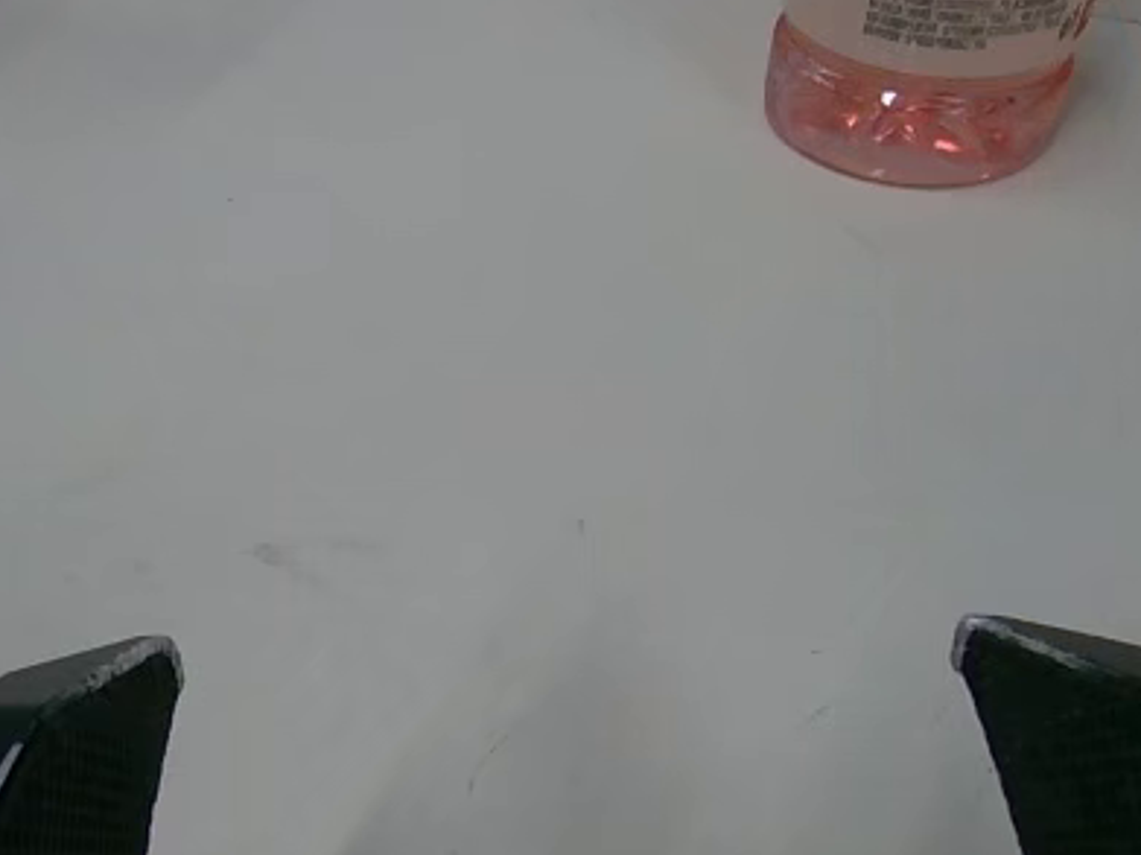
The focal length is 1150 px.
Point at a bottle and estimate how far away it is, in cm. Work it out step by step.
Pixel: (938, 4)
Edge pixels: (774, 37), (1081, 37)
Size in the image = 1081 − 774 = 307 px
True size ≈ 5.9 cm
Distance from the camera = focal length × true size / size in the image = 1150 × 5.9 / 307 = 22.1 cm
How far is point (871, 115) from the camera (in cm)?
23.2
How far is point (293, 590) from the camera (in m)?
0.174
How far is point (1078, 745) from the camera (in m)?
0.084
